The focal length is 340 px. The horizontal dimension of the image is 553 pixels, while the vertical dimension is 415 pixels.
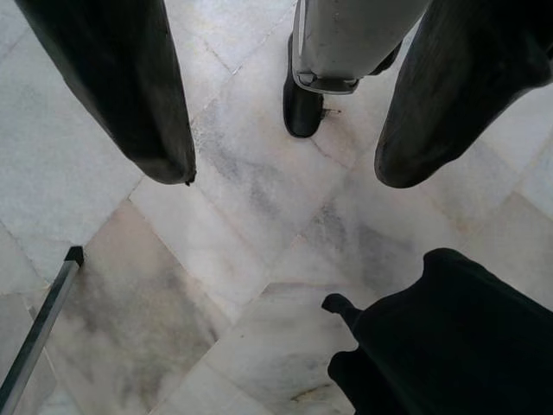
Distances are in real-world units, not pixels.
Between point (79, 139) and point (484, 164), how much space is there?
756mm

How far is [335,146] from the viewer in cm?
63.3

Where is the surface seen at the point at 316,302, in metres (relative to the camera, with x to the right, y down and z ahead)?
(0.077, 0.172, 0.663)

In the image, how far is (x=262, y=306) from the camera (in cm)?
66.2

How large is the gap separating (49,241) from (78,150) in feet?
0.578

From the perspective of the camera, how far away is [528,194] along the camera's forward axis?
0.654m

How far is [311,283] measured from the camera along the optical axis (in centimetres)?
65.8

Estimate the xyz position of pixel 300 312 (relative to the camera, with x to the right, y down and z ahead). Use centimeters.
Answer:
(4.5, 19.2, 66.4)

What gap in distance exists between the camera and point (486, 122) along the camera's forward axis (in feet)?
0.232

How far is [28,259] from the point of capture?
628 millimetres

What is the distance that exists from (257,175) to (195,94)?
0.180 m

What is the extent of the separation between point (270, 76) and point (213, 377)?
586 millimetres

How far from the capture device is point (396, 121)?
0.086 meters

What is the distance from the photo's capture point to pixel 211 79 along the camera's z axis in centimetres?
60.3

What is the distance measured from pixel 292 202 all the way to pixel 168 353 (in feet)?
1.249

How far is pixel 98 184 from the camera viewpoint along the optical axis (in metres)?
0.622

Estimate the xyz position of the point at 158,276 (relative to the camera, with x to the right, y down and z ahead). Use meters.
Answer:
(-0.223, 0.119, 0.645)

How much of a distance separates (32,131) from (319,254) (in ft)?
1.865
